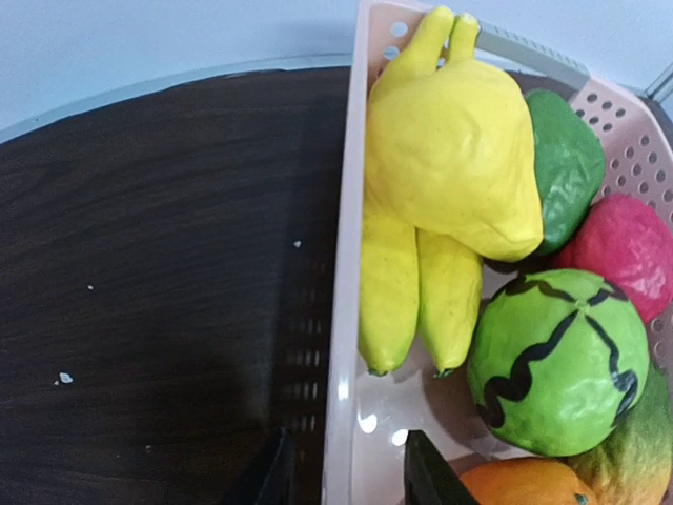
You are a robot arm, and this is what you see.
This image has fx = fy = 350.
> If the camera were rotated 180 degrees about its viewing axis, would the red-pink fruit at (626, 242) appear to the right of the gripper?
no
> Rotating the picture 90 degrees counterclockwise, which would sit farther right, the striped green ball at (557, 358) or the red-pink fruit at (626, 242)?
the striped green ball
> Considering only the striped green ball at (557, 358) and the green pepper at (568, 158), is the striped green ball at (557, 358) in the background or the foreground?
the foreground
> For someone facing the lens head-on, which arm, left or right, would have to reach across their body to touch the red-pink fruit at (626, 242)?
right
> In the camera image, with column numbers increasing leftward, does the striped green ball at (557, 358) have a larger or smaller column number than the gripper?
smaller
